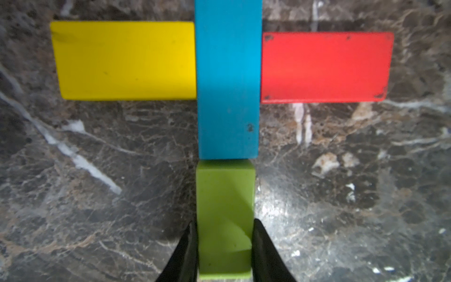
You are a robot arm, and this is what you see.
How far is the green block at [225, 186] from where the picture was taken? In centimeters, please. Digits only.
8.1
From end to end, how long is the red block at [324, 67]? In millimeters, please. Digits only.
60
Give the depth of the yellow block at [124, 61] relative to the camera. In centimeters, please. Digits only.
6.9
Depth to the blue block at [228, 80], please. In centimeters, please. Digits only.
7.1
